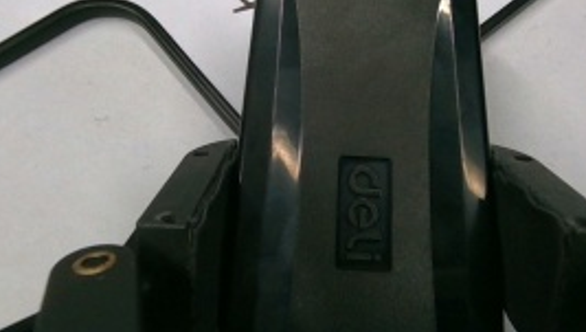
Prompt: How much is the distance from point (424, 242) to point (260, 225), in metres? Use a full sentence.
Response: distance from point (424, 242) to point (260, 225) is roughly 0.027 m

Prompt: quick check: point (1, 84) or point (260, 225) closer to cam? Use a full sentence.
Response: Of point (1, 84) and point (260, 225), the lower depth value goes to point (260, 225).

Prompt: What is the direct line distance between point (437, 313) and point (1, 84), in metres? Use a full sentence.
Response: The distance of point (437, 313) from point (1, 84) is about 0.130 m.

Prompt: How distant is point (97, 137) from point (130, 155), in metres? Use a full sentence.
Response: The real-world distance between point (130, 155) and point (97, 137) is approximately 0.011 m.

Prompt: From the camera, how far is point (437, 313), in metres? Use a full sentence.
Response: Point (437, 313) sits 0.073 m from the camera.

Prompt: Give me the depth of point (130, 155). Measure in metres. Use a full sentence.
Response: The z-distance from the camera to point (130, 155) is 0.127 m.

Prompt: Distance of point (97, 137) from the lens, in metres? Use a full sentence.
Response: Looking through the camera, point (97, 137) is about 0.129 m away.

